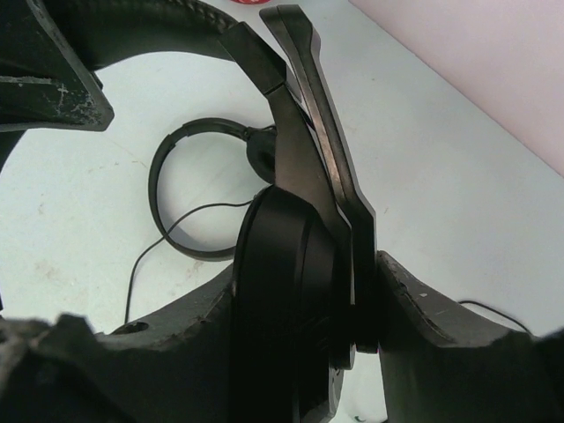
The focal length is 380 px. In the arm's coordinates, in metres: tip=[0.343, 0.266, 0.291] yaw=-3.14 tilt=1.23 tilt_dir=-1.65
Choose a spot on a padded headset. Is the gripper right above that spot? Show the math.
Padded headset: pixel (287, 265)
Spot straight below the gripper: (314, 257)
Offset right in the image: about -0.016 m
Offset up in the image: about -0.013 m
Image right, in the arm's axes = (cos(yaw), sin(yaw)) = (cos(-3.14), sin(-3.14)) = (-1.000, -0.002)
Image up, in the arm's axes = (-sin(yaw), cos(yaw)) = (0.002, -1.000)
Move = offset right * image right + offset up * image up = -0.016 * (-1.000, -0.002) + (-0.013) * (0.002, -1.000) = (0.016, 0.013) m
New position = tip + move = (0.343, 0.266) + (0.016, 0.013) = (0.359, 0.279) m
Distance to move = sqrt(0.016^2 + 0.013^2) = 0.021 m
Lined up (within 0.02 m)? 0.021 >= 0.02, so no
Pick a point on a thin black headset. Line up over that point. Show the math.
Thin black headset: pixel (170, 150)
Spot straight below the gripper: (314, 257)
Offset right in the image: about -0.114 m
Offset up in the image: about 0.182 m
Image right, in the arm's axes = (cos(yaw), sin(yaw)) = (cos(-3.14), sin(-3.14)) = (-1.000, -0.002)
Image up, in the arm's axes = (-sin(yaw), cos(yaw)) = (0.002, -1.000)
Move = offset right * image right + offset up * image up = -0.114 * (-1.000, -0.002) + 0.182 * (0.002, -1.000) = (0.114, -0.182) m
New position = tip + move = (0.343, 0.266) + (0.114, -0.182) = (0.457, 0.084) m
Distance to move = sqrt(0.114^2 + (-0.182)^2) = 0.215 m
Lined up already (within 0.02 m)? 0.215 >= 0.02, so no
